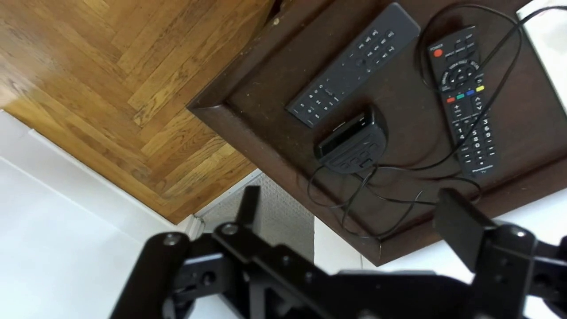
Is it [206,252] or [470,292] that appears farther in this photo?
[206,252]

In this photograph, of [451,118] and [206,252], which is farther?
[451,118]

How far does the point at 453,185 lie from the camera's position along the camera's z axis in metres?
0.496

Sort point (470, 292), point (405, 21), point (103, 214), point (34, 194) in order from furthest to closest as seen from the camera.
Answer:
1. point (103, 214)
2. point (34, 194)
3. point (405, 21)
4. point (470, 292)

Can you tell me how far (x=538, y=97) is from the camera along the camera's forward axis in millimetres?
400

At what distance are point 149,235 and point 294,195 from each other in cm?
127.8

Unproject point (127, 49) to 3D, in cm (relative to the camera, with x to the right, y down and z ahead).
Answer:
(-54.9, -38.7, 112.7)

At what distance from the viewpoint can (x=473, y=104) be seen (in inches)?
15.15

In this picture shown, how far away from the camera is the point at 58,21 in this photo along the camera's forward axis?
1093 mm

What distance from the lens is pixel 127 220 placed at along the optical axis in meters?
1.503

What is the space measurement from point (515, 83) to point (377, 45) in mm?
185

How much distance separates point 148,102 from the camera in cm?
125.3

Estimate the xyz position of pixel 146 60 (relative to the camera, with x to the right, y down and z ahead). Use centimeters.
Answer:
(-49.1, -35.3, 114.6)

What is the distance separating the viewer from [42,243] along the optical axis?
120.0 cm

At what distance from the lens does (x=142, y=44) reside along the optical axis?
1.110 metres

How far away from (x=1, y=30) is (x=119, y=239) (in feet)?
2.914

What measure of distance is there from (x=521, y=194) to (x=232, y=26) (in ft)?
2.961

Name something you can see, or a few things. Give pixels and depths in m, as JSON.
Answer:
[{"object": "small black clock", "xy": [354, 141], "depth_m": 0.407}]
